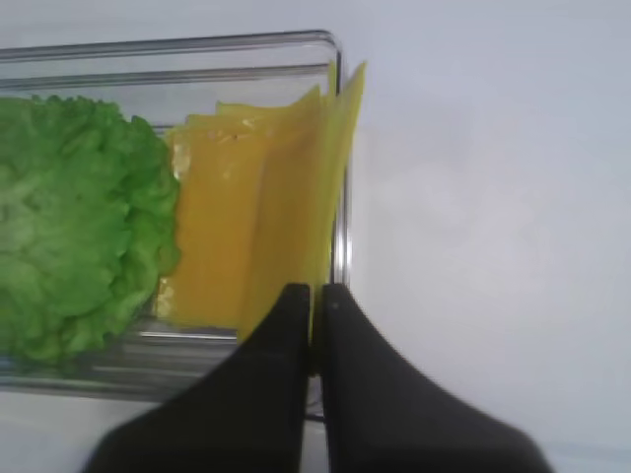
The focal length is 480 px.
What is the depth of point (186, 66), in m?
0.233
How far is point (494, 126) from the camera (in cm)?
22.6
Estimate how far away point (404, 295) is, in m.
0.221
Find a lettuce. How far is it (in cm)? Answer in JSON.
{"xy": [89, 184], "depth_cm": 21.4}
